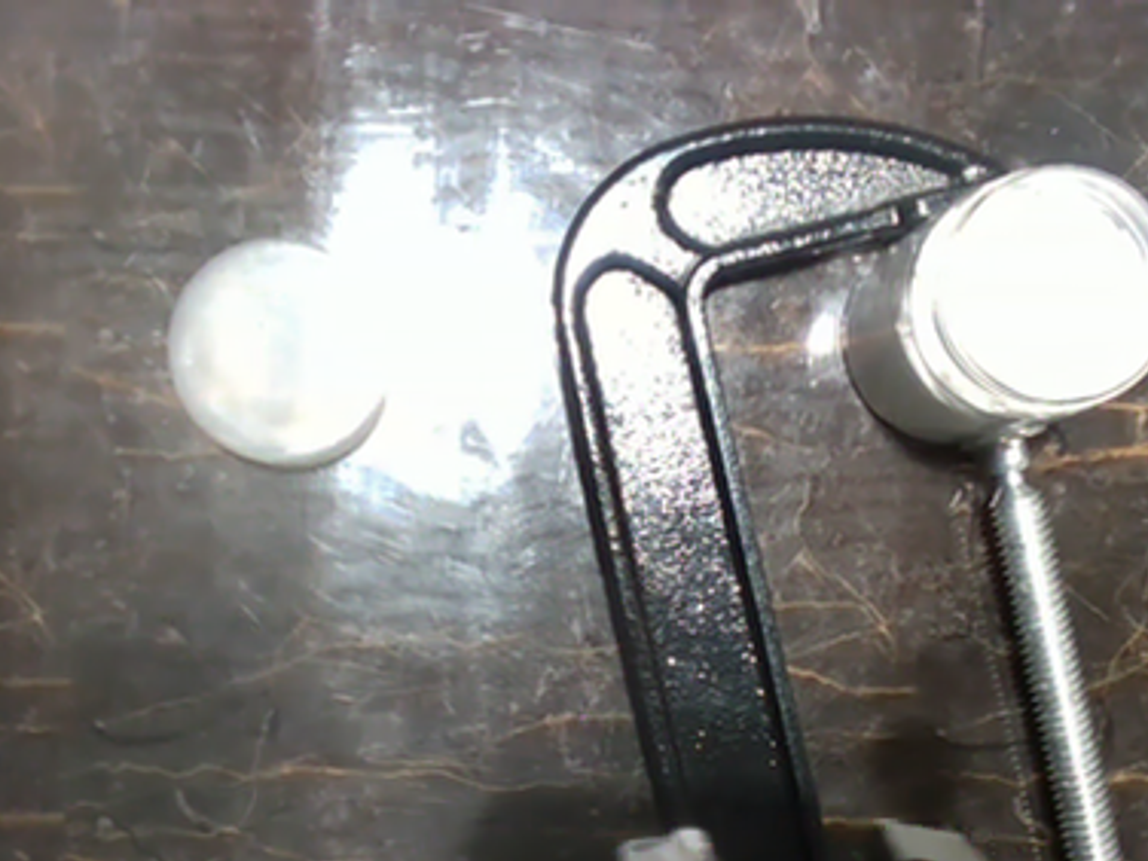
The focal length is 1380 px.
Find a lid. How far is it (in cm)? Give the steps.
Position in the image: (276, 352)
Opposite edges: (279, 239), (279, 468)
Apparent span = 468 - 239 = 229 px
True span ≈ 6.9 cm
Distance from the camera = focal length × true span / apparent span = 1380 × 6.9 / 229 = 41.6 cm
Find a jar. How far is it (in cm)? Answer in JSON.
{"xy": [1015, 300], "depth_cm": 35.3}
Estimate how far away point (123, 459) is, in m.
0.42
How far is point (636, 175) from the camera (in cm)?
40.8
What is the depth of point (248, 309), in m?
0.40
